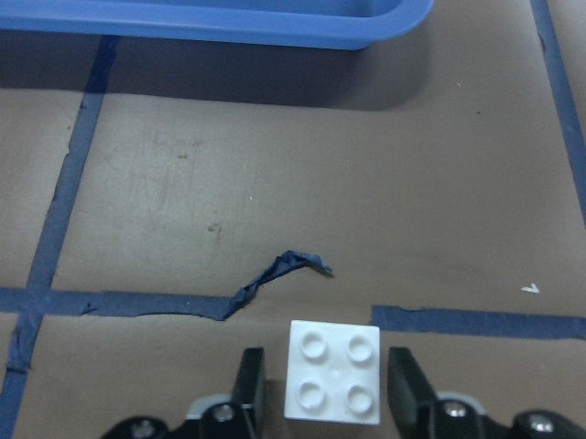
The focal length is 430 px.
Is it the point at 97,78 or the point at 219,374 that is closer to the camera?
the point at 219,374

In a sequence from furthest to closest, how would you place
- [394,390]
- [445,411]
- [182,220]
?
[182,220] > [394,390] > [445,411]

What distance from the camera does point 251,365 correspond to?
142 mm

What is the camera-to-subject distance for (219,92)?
215 millimetres

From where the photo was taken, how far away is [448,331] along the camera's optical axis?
0.172 m

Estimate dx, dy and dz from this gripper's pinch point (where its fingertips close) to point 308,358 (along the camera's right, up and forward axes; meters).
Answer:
(-0.007, 0.009, -0.012)

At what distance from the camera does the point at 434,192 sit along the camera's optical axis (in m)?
0.197

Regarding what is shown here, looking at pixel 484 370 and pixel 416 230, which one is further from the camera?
pixel 416 230

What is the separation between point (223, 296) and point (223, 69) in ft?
0.391

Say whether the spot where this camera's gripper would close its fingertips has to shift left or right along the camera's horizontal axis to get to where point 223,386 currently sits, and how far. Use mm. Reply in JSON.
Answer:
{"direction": "left", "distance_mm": 39}

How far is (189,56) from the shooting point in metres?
0.223

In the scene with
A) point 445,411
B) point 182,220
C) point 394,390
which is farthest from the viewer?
point 182,220

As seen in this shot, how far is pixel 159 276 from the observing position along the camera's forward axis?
0.178m

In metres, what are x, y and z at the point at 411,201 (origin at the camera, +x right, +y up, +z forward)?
(0.053, 0.008, 0.195)

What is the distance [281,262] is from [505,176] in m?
0.114

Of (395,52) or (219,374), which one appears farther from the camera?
(395,52)

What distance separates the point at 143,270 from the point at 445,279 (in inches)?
5.02

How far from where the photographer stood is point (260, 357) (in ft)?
0.494

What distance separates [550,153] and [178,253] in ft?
0.600

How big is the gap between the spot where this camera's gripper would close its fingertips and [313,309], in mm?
26

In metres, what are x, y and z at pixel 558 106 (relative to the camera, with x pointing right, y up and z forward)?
(0.136, 0.058, 0.219)

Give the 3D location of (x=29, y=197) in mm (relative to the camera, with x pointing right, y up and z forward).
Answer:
(-119, 10, 190)

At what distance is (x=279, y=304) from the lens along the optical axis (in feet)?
0.574

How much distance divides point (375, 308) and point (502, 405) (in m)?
0.059

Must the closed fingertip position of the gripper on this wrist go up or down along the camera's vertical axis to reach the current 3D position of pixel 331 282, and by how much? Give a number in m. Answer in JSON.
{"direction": "up", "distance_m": 0.031}

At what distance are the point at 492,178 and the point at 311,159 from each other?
0.085 m

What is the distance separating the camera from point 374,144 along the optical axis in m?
0.206
